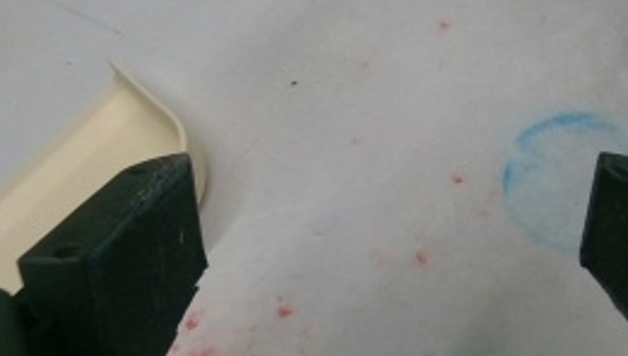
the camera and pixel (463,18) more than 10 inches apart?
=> no
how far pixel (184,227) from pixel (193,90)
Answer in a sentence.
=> Pixel (184,227) and pixel (193,90) are 14.6 centimetres apart.
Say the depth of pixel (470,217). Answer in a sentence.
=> Pixel (470,217) has a depth from the camera of 15.7 centimetres.
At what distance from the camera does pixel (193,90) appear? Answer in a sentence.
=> The range from the camera to pixel (193,90) is 23.8 centimetres.
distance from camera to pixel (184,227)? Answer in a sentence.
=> Pixel (184,227) has a depth from the camera of 10.3 centimetres.
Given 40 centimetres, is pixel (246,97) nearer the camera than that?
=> yes
